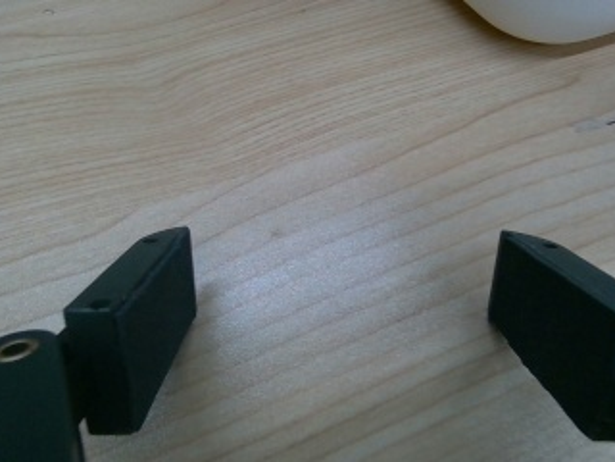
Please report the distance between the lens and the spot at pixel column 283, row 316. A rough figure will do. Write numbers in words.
ten centimetres
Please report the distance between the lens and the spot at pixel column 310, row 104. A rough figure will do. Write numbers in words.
fourteen centimetres
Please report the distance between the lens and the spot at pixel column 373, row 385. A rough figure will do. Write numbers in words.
ten centimetres
